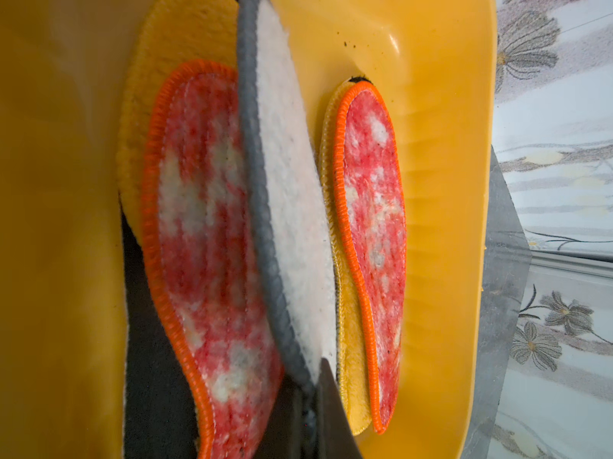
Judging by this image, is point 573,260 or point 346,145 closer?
point 346,145

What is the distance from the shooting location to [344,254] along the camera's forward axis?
0.506 ft

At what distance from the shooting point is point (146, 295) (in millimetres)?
105

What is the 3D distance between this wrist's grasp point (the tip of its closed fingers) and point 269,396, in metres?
0.04

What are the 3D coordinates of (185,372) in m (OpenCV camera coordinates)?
(-0.048, 0.054, 0.104)

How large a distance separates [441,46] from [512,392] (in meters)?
0.82

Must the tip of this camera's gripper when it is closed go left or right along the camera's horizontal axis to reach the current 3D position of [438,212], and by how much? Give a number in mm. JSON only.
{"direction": "right", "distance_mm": 99}

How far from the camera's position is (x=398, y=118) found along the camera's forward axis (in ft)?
0.65

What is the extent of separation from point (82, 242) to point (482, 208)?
22.1 cm

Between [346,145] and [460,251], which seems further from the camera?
[460,251]

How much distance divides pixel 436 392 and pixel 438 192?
0.16m

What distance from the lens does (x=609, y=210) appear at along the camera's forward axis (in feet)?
1.54

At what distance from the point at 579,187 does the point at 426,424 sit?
1.646ft

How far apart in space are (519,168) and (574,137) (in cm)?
9.1

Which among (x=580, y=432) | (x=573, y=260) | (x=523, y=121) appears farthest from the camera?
(x=573, y=260)

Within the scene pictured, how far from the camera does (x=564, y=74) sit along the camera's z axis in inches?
11.65

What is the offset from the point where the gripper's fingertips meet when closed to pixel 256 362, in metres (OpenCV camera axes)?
(-0.025, 0.007, 0.022)

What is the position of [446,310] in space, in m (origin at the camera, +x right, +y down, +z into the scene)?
(0.113, 0.061, 0.205)

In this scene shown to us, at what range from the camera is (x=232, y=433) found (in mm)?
116

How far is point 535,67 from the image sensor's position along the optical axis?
29.9 cm

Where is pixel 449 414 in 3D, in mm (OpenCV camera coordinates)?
(122, 147, 216)

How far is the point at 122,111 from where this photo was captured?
0.323ft

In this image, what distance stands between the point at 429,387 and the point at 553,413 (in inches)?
25.20

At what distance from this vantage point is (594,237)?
55.5 cm

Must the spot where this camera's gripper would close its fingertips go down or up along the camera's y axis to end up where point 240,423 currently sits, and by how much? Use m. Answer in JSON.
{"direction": "down", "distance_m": 0.032}

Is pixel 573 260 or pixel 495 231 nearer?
pixel 495 231

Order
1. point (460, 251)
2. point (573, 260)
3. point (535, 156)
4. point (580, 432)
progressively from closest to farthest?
point (460, 251), point (535, 156), point (580, 432), point (573, 260)
